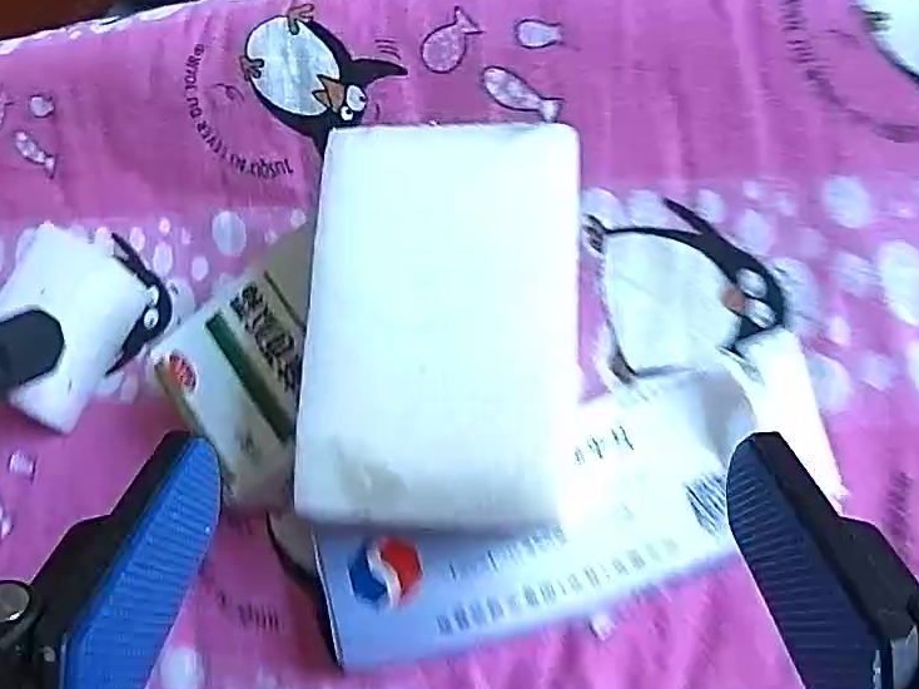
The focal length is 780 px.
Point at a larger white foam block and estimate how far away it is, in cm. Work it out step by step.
Position in the image: (443, 288)
Edge pixels: (434, 528), (443, 127)
Size in the image = √((443 − 434)² + (528 − 127)²) = 401 px
Real size ≈ 8.7 cm
Distance = focal length × real size ÷ size in the image = 780 × 8.7 ÷ 401 = 16.9 cm
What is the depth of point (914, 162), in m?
0.193
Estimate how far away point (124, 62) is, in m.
0.260
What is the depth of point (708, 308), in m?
0.203
